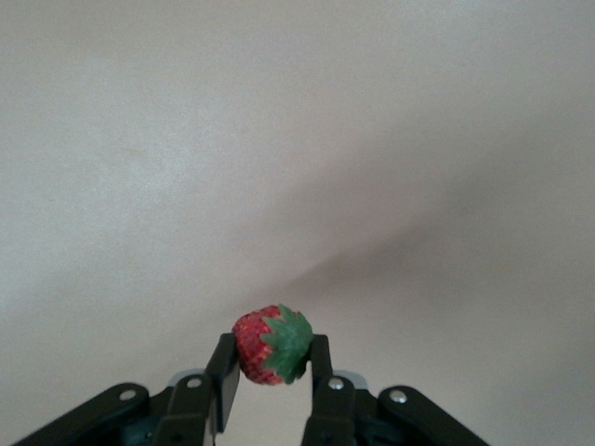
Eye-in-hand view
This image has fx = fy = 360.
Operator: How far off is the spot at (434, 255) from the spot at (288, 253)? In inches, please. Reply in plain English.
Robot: From the spot at (288, 253) to the spot at (434, 255) it is 4.4 in.
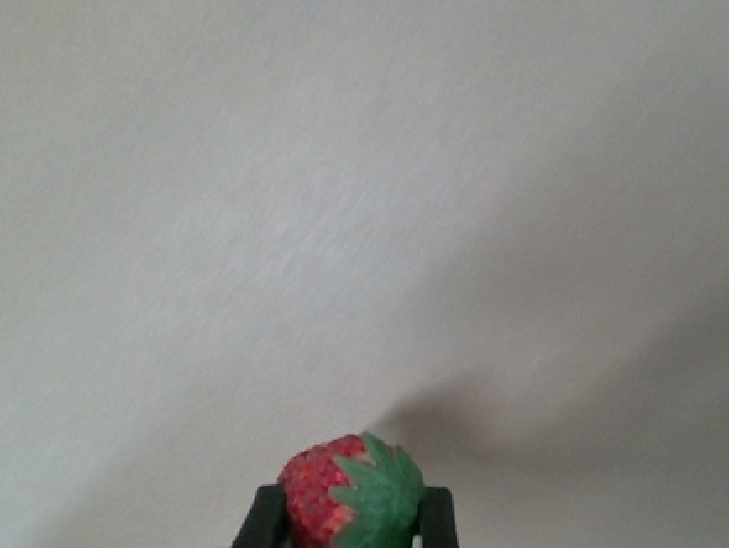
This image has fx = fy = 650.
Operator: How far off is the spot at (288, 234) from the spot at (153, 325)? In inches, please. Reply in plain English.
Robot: From the spot at (153, 325) to the spot at (288, 234) it is 2.3 in.
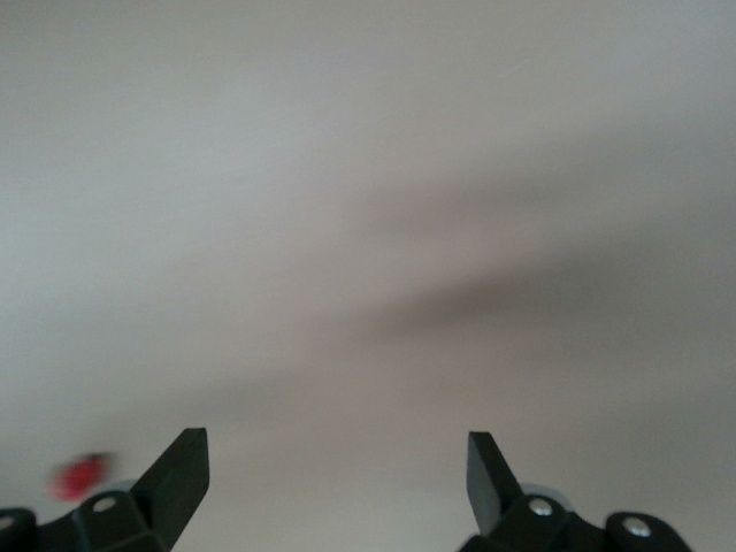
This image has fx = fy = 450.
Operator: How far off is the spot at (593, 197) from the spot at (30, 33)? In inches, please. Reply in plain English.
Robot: From the spot at (30, 33) to the spot at (593, 197) it is 14.8 in.
